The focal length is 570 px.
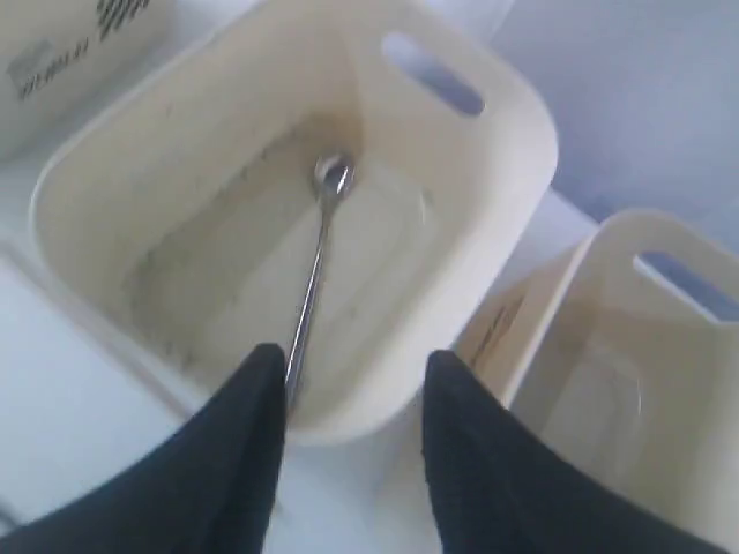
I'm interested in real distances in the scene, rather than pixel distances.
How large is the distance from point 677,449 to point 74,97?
46.8 cm

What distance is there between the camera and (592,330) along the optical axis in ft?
1.396

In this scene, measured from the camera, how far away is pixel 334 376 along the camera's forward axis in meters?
0.379

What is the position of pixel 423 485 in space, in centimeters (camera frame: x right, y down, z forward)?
(3.6, 15.4, 37.6)

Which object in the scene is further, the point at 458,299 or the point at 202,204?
the point at 202,204

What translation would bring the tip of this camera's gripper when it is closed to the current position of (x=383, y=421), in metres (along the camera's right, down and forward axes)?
(0.007, 0.041, 0.124)

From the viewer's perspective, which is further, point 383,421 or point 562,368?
point 562,368

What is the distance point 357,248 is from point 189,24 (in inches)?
9.02

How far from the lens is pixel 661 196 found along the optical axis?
49.3 centimetres

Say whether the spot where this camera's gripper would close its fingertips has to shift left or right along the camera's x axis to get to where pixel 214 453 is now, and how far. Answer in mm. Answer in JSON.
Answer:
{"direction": "left", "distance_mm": 21}

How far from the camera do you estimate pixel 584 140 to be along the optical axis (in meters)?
0.503

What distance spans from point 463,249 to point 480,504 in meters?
0.291

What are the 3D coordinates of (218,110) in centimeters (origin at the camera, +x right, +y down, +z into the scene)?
(-8.8, -8.3, 33.8)

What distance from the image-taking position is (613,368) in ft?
1.401

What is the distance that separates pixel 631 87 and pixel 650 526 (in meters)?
0.451

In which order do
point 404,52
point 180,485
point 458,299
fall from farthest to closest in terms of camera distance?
point 404,52, point 458,299, point 180,485

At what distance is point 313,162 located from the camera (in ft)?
1.433

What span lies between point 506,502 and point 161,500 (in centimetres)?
4.2

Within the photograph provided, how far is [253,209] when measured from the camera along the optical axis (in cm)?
40.9

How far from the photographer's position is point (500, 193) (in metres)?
0.351

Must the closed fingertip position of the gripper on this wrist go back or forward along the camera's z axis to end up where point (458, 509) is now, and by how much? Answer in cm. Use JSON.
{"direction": "back", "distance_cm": 2.7}

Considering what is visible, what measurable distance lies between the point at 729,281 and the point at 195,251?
33.0 centimetres

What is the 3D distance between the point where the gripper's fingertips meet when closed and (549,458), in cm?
4.6

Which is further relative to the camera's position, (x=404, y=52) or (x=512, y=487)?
(x=404, y=52)

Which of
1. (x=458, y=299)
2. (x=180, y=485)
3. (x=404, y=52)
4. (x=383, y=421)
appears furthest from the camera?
(x=404, y=52)

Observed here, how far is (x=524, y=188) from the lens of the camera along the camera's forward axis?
0.318m

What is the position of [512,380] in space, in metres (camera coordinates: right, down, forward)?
(0.066, 0.059, 0.262)
